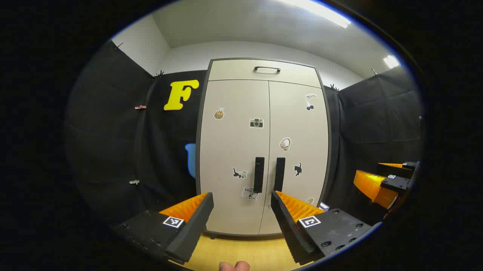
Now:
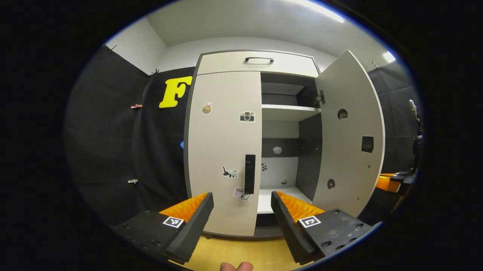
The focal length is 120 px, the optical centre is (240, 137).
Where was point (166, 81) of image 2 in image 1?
[172, 83]
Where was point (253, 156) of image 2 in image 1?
[263, 158]
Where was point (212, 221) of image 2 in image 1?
[218, 220]
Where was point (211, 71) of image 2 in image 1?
[222, 78]
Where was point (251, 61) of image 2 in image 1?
[260, 70]
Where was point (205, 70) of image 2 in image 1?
[216, 76]
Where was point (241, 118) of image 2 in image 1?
[251, 124]
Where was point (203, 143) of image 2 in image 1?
[214, 147]
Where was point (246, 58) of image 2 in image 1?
[255, 67]
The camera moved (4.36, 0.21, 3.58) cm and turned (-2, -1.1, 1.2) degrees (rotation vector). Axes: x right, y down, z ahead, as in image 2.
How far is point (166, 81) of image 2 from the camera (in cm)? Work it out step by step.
Match in image 1: (172, 83)
Lens distortion: too large to triangulate
Depth by eye ≈ 84.6 cm
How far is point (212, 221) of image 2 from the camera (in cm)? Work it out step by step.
Match in image 1: (218, 220)
Lens distortion: too large to triangulate
Depth by eye ≈ 38.7 cm
